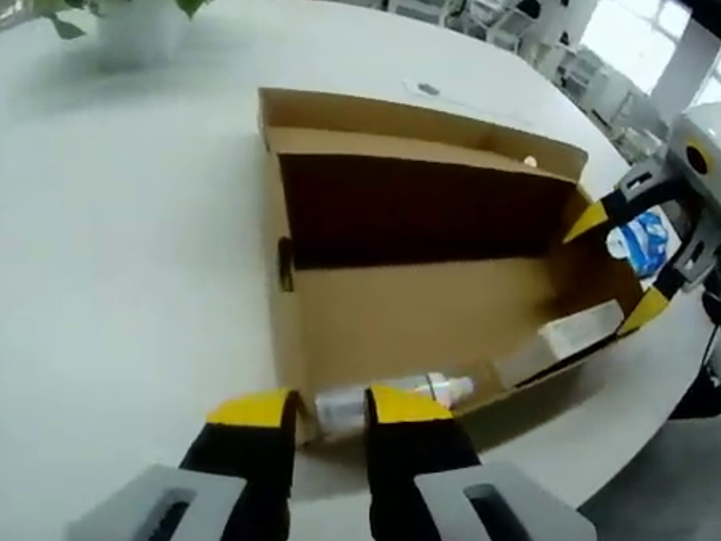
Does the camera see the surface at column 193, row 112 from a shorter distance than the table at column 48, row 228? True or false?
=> false
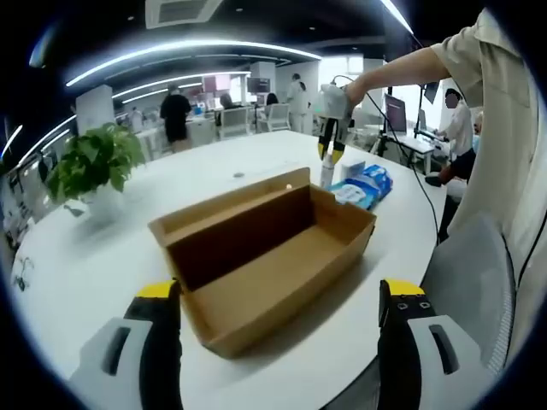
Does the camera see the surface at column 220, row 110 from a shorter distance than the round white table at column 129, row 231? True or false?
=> false
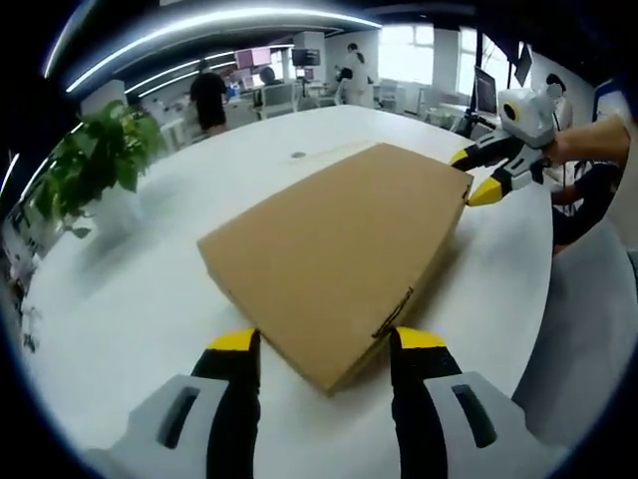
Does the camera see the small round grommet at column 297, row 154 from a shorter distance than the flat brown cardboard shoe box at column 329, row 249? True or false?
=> false
